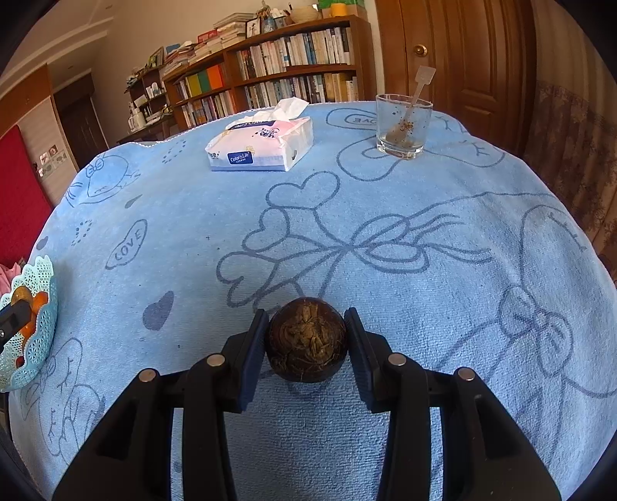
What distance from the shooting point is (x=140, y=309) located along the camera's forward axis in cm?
16.3

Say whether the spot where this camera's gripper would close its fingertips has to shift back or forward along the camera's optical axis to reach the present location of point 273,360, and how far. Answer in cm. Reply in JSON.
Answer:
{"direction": "back", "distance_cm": 2.8}

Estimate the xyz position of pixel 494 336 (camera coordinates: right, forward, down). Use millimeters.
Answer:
(117, 107, 51)

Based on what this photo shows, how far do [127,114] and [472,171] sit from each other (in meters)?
4.11

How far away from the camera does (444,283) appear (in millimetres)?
141

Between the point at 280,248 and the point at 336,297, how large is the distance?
0.06 metres

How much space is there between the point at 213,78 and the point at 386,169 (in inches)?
67.83

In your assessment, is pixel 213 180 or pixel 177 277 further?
pixel 213 180

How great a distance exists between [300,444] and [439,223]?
0.620ft

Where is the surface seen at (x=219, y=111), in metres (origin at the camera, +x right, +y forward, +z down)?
(-0.638, 1.430, -1.052)

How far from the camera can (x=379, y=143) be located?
0.28 metres

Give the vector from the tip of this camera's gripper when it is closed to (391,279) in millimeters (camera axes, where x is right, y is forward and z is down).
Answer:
(56, 23, -20)

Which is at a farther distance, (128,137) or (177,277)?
(128,137)

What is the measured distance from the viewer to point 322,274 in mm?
163

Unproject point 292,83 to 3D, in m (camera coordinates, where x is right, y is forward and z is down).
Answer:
(-0.074, 1.066, -0.946)

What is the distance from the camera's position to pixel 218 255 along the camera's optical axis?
0.19 metres

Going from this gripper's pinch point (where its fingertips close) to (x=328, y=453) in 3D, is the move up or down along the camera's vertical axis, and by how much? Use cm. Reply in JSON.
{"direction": "down", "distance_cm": 6.2}

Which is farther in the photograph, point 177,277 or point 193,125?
point 193,125

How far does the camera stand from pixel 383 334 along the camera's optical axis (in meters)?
0.13

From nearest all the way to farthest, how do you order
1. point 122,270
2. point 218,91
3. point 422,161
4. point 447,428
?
point 447,428 → point 122,270 → point 422,161 → point 218,91

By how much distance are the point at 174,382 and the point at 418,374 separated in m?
0.08

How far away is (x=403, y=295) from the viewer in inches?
5.59

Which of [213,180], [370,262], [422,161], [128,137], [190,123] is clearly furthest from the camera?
[128,137]

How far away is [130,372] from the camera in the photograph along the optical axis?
123mm

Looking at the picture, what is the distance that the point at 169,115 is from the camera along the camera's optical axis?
1560mm

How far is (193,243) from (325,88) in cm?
118.6

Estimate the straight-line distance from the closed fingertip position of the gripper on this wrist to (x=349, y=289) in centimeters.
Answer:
3.8
